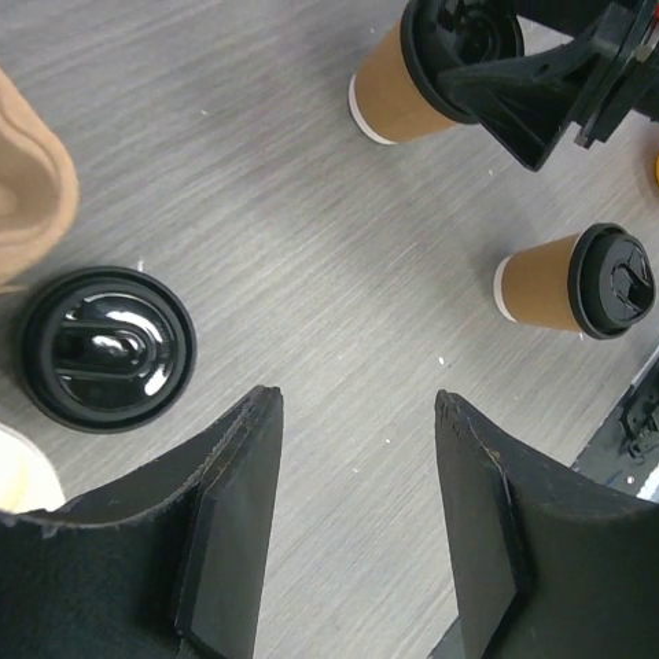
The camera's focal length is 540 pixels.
Query: Determine whether the coffee cup located at (585, 282) is within 20 centimetres of the end-effector fingertips.
Result: nope
Query: What's the sideways correction so the jaws line up with the black lid located at (107, 339)?
Result: left by 12.9 centimetres
Query: How far ahead of the fingertips is the black lid located at (107, 339), measured along the gripper's pointing direction?
Result: around 9.1 centimetres
